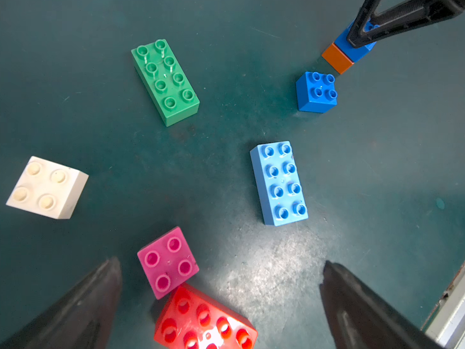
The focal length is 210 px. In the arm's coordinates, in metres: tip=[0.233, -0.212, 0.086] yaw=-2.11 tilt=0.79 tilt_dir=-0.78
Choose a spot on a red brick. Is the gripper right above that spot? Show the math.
Red brick: at (205, 323)
Where the gripper would land: (200, 254)
Error right in the image: about 0.002 m
Error up in the image: about -0.036 m
Image right, in the arm's axes = (cos(yaw), sin(yaw)) = (cos(-2.11), sin(-2.11)) = (-0.513, -0.858)
Image up, in the arm's axes = (-sin(yaw), cos(yaw)) = (0.858, -0.513)
Move = error right * image right + error up * image up = 0.002 * (-0.513, -0.858) + (-0.036) * (0.858, -0.513) = (-0.032, 0.017) m
Target = tip + move = (0.233, -0.212) + (-0.032, 0.017) = (0.201, -0.195) m
Distance to move = sqrt((-0.032)^2 + 0.017^2) = 0.036 m
Lined up (within 0.02 m)? 0.036 >= 0.02, so no
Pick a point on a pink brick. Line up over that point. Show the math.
Pink brick: at (166, 263)
Where the gripper would land: (200, 254)
Error right in the image: about -0.025 m
Error up in the image: about -0.002 m
Image right, in the arm's axes = (cos(yaw), sin(yaw)) = (cos(-2.11), sin(-2.11)) = (-0.513, -0.858)
Image up, in the arm's axes = (-sin(yaw), cos(yaw)) = (0.858, -0.513)
Move = error right * image right + error up * image up = -0.025 * (-0.513, -0.858) + (-0.002) * (0.858, -0.513) = (0.011, 0.022) m
Target = tip + move = (0.233, -0.212) + (0.011, 0.022) = (0.244, -0.190) m
Distance to move = sqrt(0.011^2 + 0.022^2) = 0.025 m
Lined up already (within 0.02 m)? 0.025 >= 0.02, so no
